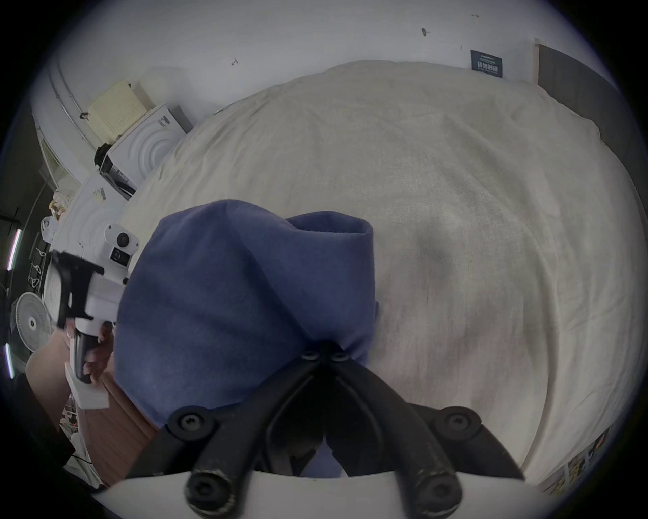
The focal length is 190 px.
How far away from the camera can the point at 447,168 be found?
137mm

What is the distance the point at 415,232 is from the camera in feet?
0.410

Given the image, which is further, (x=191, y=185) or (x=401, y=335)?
(x=191, y=185)

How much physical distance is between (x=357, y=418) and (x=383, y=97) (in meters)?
0.388

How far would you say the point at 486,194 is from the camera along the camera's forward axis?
0.113 m

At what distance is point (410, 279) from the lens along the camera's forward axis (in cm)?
11.3

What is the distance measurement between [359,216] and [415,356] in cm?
10.6

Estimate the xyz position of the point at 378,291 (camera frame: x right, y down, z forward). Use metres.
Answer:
(0.034, 0.020, 0.117)

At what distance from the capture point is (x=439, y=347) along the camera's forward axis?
0.089m

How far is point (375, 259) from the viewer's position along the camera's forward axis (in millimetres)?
127

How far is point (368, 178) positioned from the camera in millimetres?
160

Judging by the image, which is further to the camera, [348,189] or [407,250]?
[348,189]

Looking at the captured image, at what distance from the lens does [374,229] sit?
13.7 centimetres

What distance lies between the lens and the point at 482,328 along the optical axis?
0.273 ft

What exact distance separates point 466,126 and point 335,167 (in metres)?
0.174

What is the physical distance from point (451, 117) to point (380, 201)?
18.2 cm

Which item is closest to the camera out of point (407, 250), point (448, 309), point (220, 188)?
point (448, 309)

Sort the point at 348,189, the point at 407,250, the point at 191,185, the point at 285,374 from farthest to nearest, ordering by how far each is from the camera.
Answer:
the point at 191,185, the point at 348,189, the point at 407,250, the point at 285,374

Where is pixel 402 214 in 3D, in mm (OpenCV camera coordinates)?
(59, -34, 134)

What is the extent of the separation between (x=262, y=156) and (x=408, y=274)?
240mm

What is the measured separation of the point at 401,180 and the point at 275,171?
5.56 inches

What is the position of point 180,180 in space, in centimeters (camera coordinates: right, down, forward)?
(-31.1, -17.1, 31.7)

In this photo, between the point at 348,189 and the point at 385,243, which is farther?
the point at 348,189
